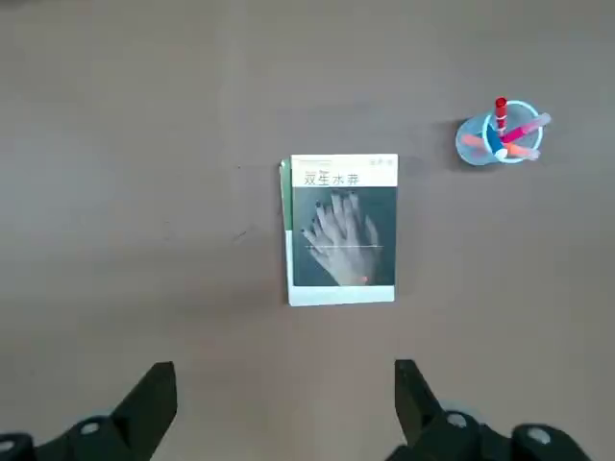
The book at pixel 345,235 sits 599 mm from the camera.
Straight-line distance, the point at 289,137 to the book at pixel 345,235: 192 mm.
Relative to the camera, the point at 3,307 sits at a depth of 644 mm.
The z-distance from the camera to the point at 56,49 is 603 mm.
